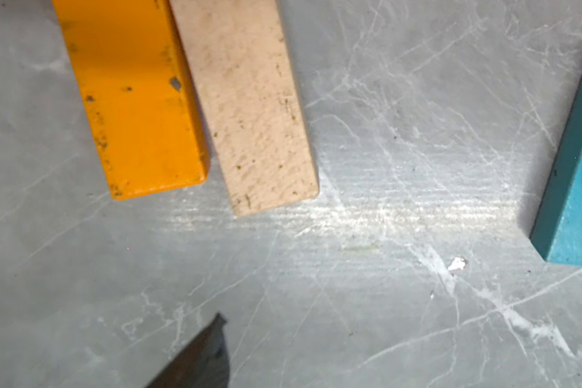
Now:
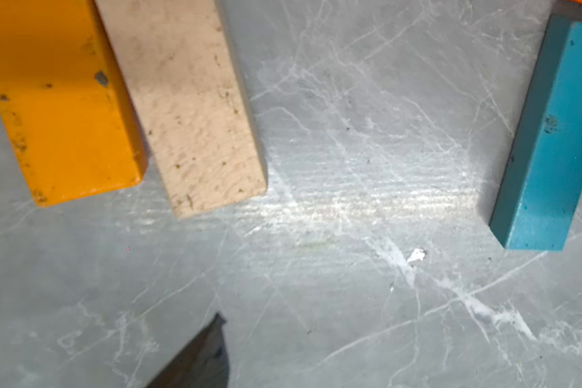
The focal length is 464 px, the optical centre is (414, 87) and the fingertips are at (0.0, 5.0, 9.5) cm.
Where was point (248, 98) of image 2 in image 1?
[304, 105]
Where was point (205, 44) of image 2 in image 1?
[268, 54]
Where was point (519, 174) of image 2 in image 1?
[562, 188]
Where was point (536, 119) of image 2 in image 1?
[580, 133]
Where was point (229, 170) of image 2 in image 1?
[285, 173]
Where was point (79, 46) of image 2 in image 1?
[156, 53]
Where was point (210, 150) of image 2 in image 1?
[269, 154]
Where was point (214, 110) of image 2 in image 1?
[273, 115]
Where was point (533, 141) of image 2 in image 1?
[577, 155]
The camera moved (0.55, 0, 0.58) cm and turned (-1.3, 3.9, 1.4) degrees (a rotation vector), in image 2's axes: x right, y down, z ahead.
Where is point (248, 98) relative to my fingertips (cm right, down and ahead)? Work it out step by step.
In image 1: (304, 105)
Lens distortion: small
Without the rotation = (304, 105) rotated by (1.3, -3.9, -1.4) degrees = (270, 98)
Disparity in x = 270 − 248 = 22 px
Pixels from centre = 270 − 414 = -144 px
Depth = (focal length × move right − pixels from centre × move ahead) / disparity = (464 × 0.55 − (-144) × 0.58) / 22 = (255.2 − (-83.52)) / 22 = 338.72 / 22 = 15.4 cm
Right of the camera = (x − centre x) × depth / focal length = (248 − 414) × 15.4 / 464 = -5.5 cm
Down from the camera = (y − centre y) × depth / focal length = (98 − 87) × 15.4 / 464 = 0.4 cm
Offset = (right, down, depth) − fingertips = (-5.5, 0.4, 15.4) − (0.0, 5.0, 9.5) = (-5.5, -4.6, 5.9) cm
Would the fingertips close on that exact spot? no
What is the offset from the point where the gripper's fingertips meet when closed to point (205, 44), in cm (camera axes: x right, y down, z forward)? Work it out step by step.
In image 1: (268, 54)
Lens distortion: small
Without the rotation = (268, 54) rotated by (1.3, -3.9, -1.4) degrees = (231, 47)
Disparity in x = 231 − 205 = 26 px
Pixels from centre = 231 − 414 = -183 px
Depth = (focal length × move right − pixels from centre × move ahead) / disparity = (464 × 0.55 − (-183) × 0.58) / 26 = (255.2 − (-106.14)) / 26 = 361.34 / 26 = 13.9 cm
Right of the camera = (x − centre x) × depth / focal length = (205 − 414) × 13.9 / 464 = -6.3 cm
Down from the camera = (y − centre y) × depth / focal length = (44 − 87) × 13.9 / 464 = -1.3 cm
Offset = (right, down, depth) − fingertips = (-6.3, -1.3, 13.9) − (0.0, 5.0, 9.5) = (-6.3, -6.3, 4.4) cm
Would the fingertips close on that exact spot? no
